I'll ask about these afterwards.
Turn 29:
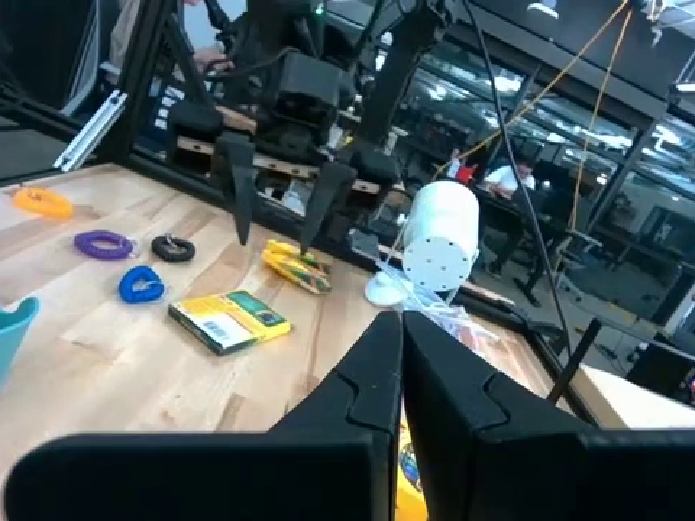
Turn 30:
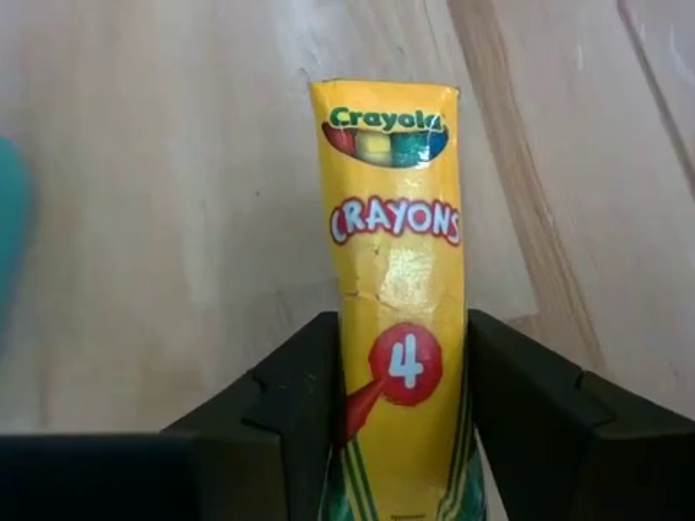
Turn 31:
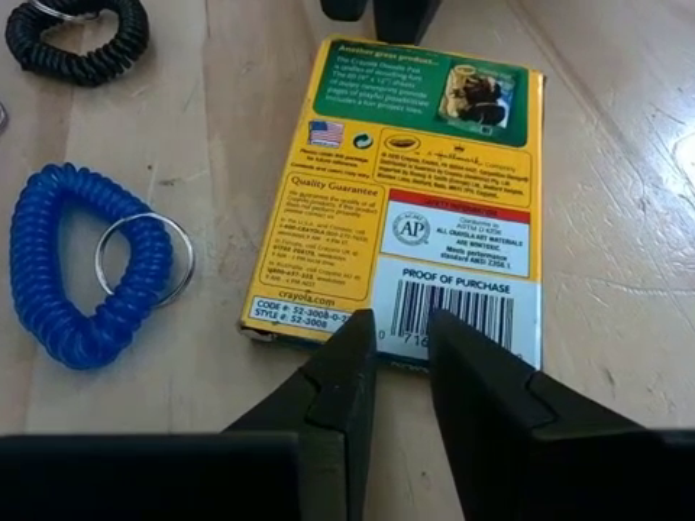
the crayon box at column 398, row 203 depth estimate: 5.1 inches.
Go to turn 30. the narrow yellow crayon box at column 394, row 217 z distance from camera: 3.5 inches.
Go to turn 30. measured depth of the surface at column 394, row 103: 3.7 inches.
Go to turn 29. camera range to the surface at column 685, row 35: 144.2 inches.
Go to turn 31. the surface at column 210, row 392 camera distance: 4.5 inches.
